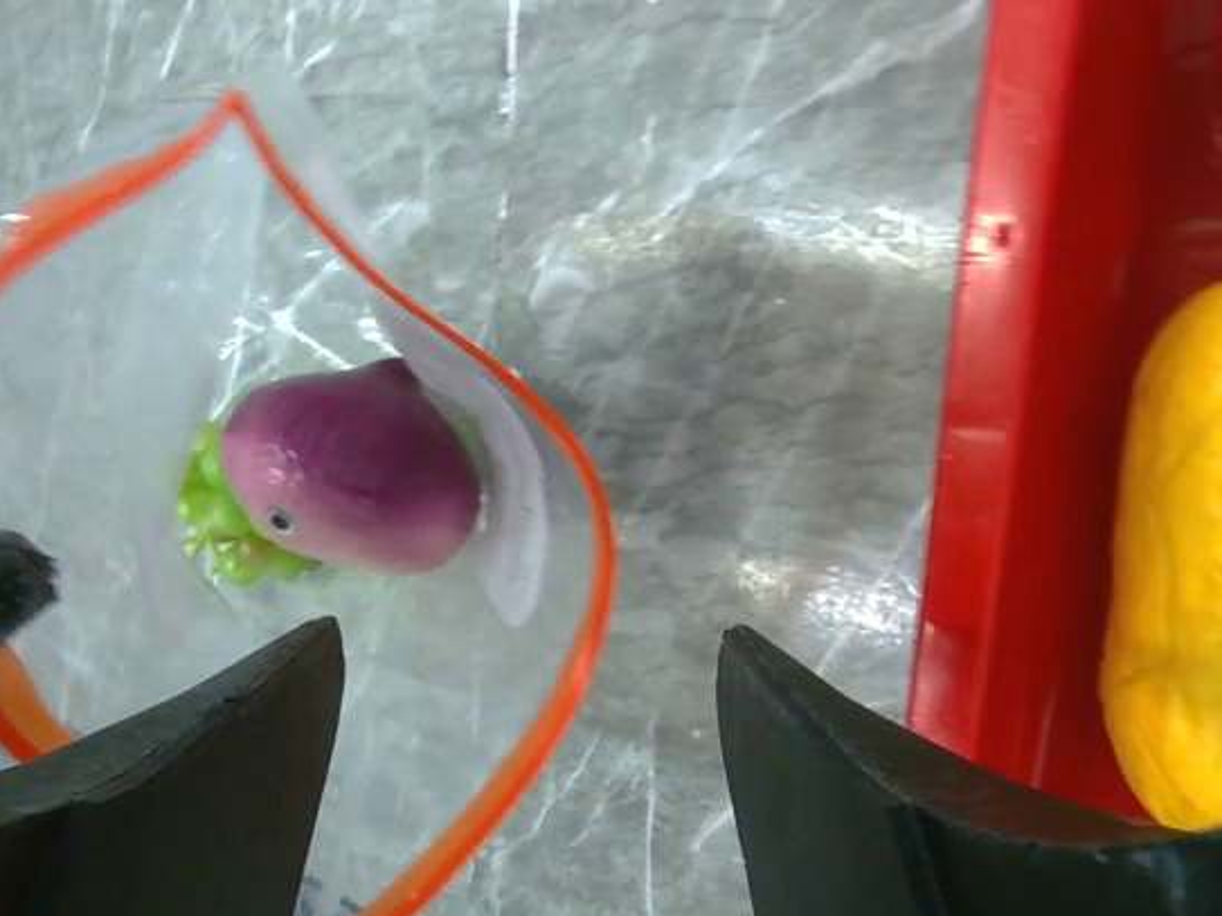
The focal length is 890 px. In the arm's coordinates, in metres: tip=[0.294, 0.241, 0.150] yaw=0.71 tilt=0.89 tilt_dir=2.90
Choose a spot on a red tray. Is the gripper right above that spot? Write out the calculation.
Red tray: at (1115, 151)
Going straight down, the gripper lands at: (814, 528)
Error right in the picture ≈ 0.070 m
Error up in the picture ≈ 0.089 m
Picture right, in the arm's axes = (cos(yaw), sin(yaw)) = (cos(0.71), sin(0.71)) = (0.758, 0.652)
Picture up, in the arm's axes = (-sin(yaw), cos(yaw)) = (-0.652, 0.758)
Move = error right × picture right + error up × picture up = 0.070 × (0.758, 0.652) + 0.089 × (-0.652, 0.758) = (-0.005, 0.113) m
Target = tip + move = (0.294, 0.241) + (-0.005, 0.113) = (0.289, 0.354) m
Length of the move = √((-0.005)² + 0.113²) = 0.113 m
Lined up (within 0.02 m)? 0.113 ≥ 0.02, so no
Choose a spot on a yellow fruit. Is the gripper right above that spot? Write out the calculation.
Yellow fruit: at (1180, 658)
Going straight down, the gripper lands at: (814, 528)
Error right in the picture ≈ 0.091 m
Error up in the picture ≈ -0.009 m
Picture right, in the arm's axes = (cos(yaw), sin(yaw)) = (cos(0.71), sin(0.71)) = (0.758, 0.652)
Picture up, in the arm's axes = (-sin(yaw), cos(yaw)) = (-0.652, 0.758)
Move = error right × picture right + error up × picture up = 0.091 × (0.758, 0.652) + (-0.009) × (-0.652, 0.758) = (0.075, 0.053) m
Target = tip + move = (0.294, 0.241) + (0.075, 0.053) = (0.369, 0.294) m
Length of the move = √(0.075² + 0.053²) = 0.092 m
Lined up (within 0.02 m)? 0.092 ≥ 0.02, so no
